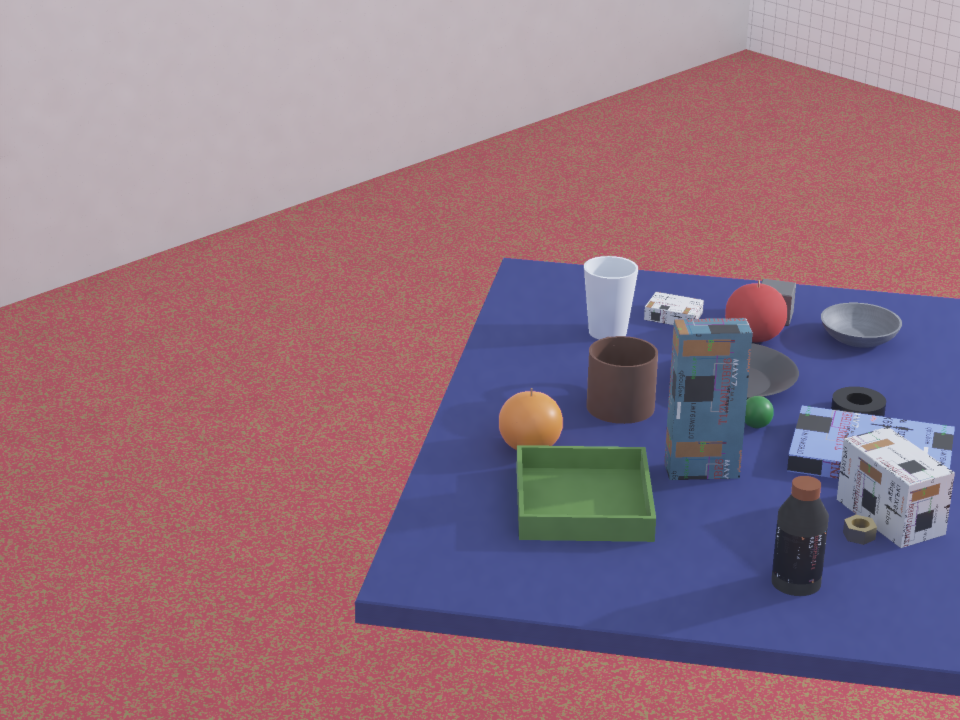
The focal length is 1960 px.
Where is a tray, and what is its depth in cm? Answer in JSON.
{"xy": [584, 494], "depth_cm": 226.4}
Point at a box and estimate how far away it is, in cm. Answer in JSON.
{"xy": [672, 308], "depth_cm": 267.1}
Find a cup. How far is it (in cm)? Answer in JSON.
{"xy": [609, 295], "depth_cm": 258.9}
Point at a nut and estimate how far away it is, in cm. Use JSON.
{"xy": [859, 529], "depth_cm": 217.9}
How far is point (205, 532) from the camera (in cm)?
368.6
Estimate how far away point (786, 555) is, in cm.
207.4
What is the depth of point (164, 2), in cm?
458.8
